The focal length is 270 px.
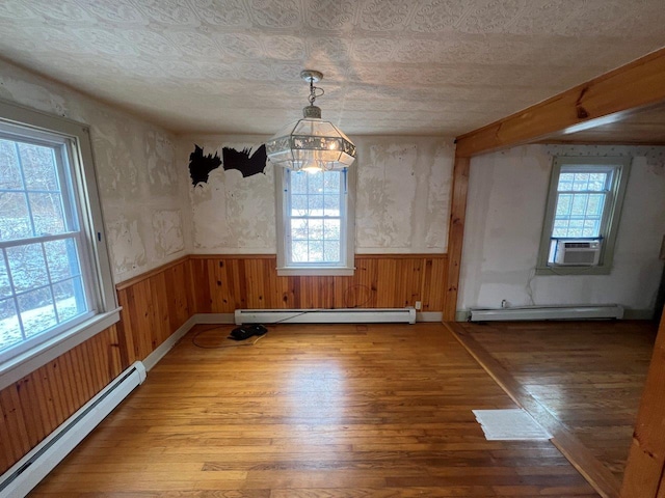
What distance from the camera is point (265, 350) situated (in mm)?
2908

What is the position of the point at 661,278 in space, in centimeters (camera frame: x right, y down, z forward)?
(436, 39, 356)

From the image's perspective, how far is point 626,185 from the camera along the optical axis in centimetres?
336

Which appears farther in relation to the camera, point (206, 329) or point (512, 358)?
point (206, 329)

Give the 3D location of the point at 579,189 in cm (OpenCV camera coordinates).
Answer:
(314, -76, 341)

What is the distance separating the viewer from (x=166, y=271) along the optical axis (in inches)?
115

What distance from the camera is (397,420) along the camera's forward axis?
197 cm

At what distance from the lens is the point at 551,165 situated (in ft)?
10.9

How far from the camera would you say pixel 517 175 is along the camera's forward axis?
333 cm

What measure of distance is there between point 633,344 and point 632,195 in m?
1.84

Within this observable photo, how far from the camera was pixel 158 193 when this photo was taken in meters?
2.80

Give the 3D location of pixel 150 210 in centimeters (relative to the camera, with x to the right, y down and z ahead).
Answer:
(-181, -39, 267)

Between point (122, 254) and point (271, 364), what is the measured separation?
5.42 ft

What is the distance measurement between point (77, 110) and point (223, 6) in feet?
5.36

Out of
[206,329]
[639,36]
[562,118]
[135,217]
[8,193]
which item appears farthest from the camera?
[206,329]

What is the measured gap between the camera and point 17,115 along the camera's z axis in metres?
1.48

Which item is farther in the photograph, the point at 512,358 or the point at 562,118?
the point at 512,358

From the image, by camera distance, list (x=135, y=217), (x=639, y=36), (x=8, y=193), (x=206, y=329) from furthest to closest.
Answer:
1. (x=206, y=329)
2. (x=135, y=217)
3. (x=8, y=193)
4. (x=639, y=36)

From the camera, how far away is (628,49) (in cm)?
120

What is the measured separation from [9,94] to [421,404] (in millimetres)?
3287

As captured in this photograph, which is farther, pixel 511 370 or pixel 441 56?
pixel 511 370

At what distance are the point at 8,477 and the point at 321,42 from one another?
269 cm

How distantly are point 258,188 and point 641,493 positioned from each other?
3.59 meters
